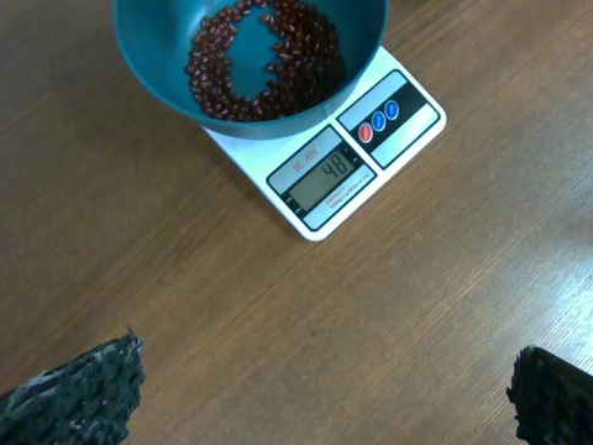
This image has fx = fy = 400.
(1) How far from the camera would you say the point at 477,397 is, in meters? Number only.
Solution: 0.283
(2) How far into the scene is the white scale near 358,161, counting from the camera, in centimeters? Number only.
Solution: 31.2
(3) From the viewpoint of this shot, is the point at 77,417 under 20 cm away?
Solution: Yes
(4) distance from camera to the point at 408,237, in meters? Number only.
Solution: 0.313
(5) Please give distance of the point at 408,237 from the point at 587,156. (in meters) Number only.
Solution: 0.172
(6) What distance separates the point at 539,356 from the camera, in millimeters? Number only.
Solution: 85
